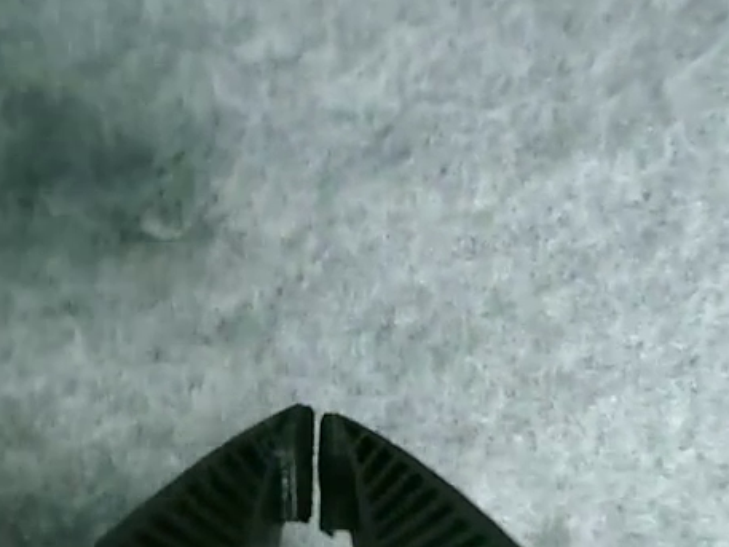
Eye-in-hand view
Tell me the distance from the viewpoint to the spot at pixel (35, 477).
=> Roughly 7.4 inches
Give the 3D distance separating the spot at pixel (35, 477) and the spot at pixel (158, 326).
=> Roughly 2.1 inches
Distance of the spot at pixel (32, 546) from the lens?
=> Roughly 7.5 inches
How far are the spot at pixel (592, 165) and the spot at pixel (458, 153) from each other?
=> Roughly 1.3 inches
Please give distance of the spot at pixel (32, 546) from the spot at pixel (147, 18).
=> Roughly 5.5 inches
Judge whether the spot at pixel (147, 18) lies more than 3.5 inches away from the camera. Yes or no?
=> Yes
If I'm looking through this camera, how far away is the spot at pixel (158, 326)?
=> Roughly 7.1 inches
